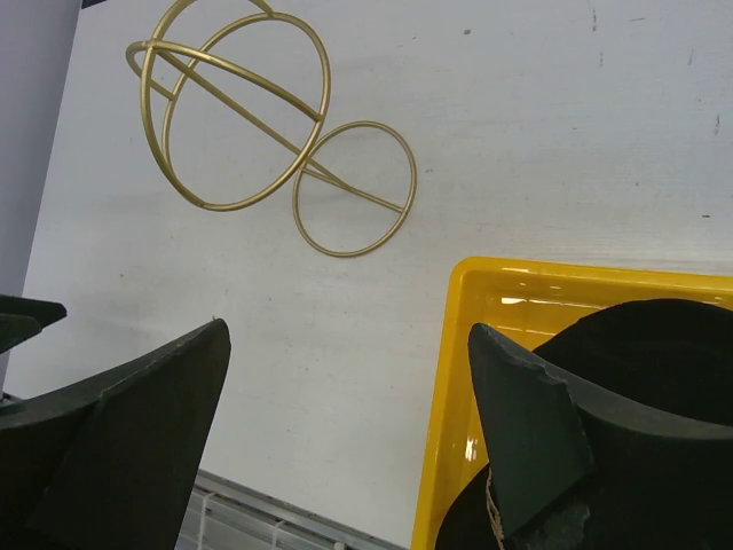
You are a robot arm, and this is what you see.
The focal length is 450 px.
Q1. Which object lies further away from the lens, the spot at 151,259 or the tray seen at 458,379?
A1. The spot at 151,259.

Q2. Which one is farther, camera-wise: the spot at 586,528 or the spot at 628,147?
A2. The spot at 628,147.

Q3. Okay, the spot at 611,528 versus the spot at 301,488: which one's closer to the camera?
A3. The spot at 611,528.

Q4. I'd like the distance from the camera to the spot at 213,447.
A4. 50.4cm.

Q5. Determine whether the spot at 343,446 is located at a distance greater than 29cm from the camera. Reply YES or NO.
A5. YES.

